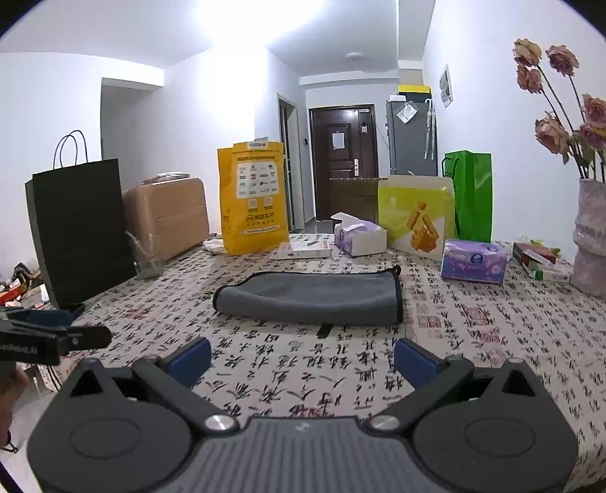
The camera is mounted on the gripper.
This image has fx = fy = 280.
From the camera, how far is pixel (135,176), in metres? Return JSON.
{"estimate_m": 3.303}
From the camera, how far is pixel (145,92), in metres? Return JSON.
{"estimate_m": 2.840}
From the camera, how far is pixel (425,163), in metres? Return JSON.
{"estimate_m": 2.837}
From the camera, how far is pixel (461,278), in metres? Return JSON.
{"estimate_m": 0.490}
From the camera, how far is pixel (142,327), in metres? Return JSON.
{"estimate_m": 0.409}
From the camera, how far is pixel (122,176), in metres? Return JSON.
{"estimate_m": 3.372}
